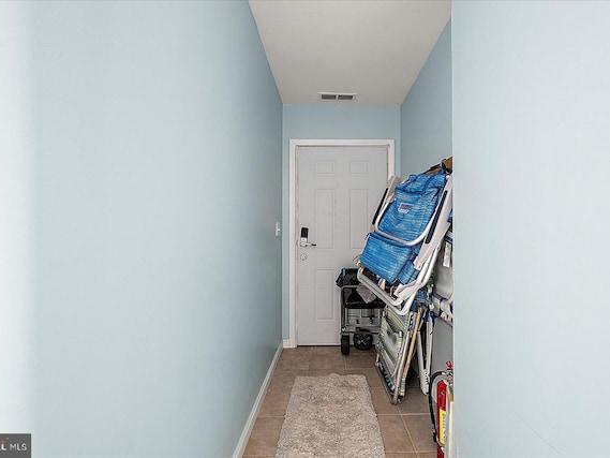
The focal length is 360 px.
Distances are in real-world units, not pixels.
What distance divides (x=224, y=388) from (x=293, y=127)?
9.75ft

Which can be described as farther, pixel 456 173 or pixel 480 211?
pixel 456 173

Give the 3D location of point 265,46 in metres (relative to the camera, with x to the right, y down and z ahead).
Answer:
(-0.31, -1.40, 2.76)

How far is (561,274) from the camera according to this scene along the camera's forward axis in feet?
2.41

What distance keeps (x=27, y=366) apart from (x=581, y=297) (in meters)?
0.97

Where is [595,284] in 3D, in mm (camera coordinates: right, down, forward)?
(520, 100, 650)

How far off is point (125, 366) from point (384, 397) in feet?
7.53

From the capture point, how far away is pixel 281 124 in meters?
3.88

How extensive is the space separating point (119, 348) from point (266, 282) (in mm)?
2136

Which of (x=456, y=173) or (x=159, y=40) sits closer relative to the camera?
(x=159, y=40)

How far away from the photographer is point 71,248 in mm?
660

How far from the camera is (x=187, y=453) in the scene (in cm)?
121

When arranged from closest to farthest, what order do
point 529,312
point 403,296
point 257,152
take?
point 529,312, point 403,296, point 257,152

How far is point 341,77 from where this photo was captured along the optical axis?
3.29m

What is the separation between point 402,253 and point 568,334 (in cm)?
133

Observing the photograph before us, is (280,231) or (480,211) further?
(280,231)

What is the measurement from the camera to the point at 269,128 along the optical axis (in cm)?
312

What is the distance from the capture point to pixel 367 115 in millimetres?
3953

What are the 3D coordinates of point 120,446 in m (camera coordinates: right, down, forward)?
(-0.43, 0.50, 0.82)

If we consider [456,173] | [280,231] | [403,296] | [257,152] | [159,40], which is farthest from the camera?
[280,231]

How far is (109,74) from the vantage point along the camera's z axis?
0.79 m

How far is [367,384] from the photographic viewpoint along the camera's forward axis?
289cm

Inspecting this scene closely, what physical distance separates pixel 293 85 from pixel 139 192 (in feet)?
9.38
